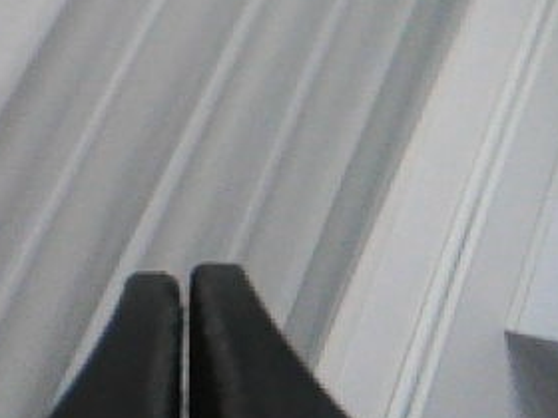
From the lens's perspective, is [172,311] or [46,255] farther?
[46,255]

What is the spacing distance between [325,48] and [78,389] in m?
1.206

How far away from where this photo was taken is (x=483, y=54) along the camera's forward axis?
5.128 feet

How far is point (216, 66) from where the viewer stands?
1131mm

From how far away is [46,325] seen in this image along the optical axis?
100.7cm

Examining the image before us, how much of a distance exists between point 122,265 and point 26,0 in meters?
0.301

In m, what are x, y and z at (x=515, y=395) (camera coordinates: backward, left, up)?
(-1.629, -0.360, -0.282)

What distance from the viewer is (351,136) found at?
1315mm

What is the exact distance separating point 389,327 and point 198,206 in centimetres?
39.7

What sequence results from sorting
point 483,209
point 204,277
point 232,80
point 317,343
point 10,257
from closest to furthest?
point 204,277 → point 10,257 → point 232,80 → point 317,343 → point 483,209

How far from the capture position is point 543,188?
1.657 m

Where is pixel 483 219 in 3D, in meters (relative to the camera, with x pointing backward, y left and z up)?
(-1.537, -0.304, -0.013)

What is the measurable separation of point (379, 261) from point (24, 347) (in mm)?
556

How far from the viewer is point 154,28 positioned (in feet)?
3.478

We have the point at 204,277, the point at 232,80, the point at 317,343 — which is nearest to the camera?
the point at 204,277

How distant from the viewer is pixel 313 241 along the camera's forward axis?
50.24 inches

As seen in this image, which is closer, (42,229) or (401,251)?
(42,229)

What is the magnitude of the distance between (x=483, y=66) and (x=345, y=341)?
1.639ft

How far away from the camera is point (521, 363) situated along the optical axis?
5.358 feet

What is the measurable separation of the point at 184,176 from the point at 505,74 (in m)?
0.680

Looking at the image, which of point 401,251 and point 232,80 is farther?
point 401,251

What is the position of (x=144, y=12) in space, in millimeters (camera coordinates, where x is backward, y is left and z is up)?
(-1047, 144, 211)

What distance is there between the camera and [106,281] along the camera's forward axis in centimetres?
105.0
